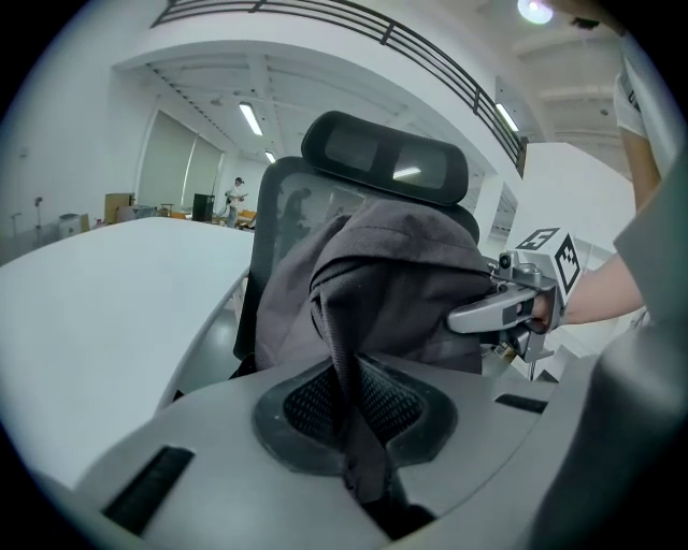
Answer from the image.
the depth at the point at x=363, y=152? The image puts the point at x=363, y=152 at a depth of 12.3 in.
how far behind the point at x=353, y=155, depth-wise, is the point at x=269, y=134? Measured from the camera, the point at x=269, y=134 sits behind the point at x=353, y=155 by 104.6 in.
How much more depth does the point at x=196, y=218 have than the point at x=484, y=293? The front-to-back separation from the point at x=484, y=293 back to the point at x=196, y=218 is 116.7 in.
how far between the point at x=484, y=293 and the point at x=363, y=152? The distance of the point at x=484, y=293 from the point at x=363, y=152 is about 14.1 in.
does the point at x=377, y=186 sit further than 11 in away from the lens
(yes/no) yes
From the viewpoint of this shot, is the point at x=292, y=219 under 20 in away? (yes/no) yes
